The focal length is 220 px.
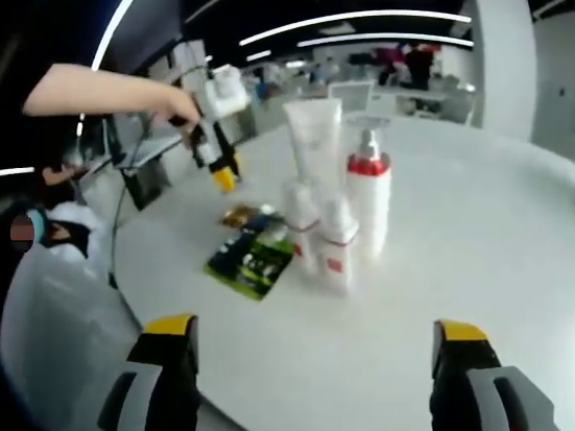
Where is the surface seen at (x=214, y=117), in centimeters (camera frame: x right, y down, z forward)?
(-11.3, -14.8, 30.0)

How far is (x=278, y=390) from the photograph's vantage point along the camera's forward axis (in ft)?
0.49

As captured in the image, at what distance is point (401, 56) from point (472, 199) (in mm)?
3930

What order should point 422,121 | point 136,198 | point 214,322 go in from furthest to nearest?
point 136,198 → point 422,121 → point 214,322

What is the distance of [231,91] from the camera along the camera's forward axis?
0.908 feet

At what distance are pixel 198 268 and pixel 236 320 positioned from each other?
0.12m

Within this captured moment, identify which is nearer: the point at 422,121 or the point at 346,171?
the point at 346,171

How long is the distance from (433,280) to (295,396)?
19.1 centimetres

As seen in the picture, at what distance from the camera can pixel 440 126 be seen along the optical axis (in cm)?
68.4

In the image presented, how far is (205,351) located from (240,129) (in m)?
3.39

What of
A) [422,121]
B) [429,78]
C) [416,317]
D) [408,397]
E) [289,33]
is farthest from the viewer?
[289,33]

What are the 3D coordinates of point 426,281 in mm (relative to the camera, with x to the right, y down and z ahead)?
(156, 75, 207)

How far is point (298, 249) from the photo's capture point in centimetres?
22.2

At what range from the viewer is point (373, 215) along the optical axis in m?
0.21

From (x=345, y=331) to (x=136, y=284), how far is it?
0.33 m

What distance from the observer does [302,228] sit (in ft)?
0.67

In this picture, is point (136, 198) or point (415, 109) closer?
point (136, 198)

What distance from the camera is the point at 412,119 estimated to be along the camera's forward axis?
2.617 ft

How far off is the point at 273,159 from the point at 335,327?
1.659 feet

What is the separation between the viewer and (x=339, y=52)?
2971 millimetres

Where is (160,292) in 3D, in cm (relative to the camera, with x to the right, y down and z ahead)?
(-19.1, 11.2, 27.5)

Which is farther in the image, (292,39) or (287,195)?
(292,39)

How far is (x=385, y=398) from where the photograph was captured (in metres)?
0.12
